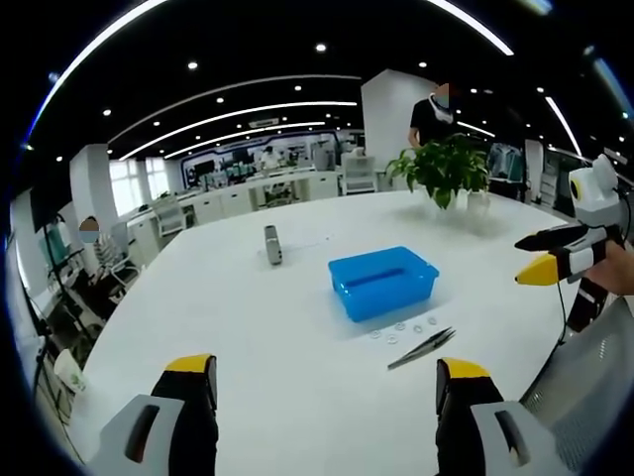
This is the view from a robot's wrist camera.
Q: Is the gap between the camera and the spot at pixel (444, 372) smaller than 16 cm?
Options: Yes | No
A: Yes
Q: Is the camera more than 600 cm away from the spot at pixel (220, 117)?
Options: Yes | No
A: No
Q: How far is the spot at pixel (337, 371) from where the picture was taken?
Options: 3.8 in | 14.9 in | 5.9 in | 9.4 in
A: 9.4 in
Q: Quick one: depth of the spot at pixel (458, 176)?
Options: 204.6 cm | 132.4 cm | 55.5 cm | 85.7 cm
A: 55.5 cm
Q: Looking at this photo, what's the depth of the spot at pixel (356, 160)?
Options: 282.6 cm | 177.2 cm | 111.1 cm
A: 282.6 cm
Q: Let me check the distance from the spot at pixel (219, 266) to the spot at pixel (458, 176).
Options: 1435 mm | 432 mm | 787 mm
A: 787 mm
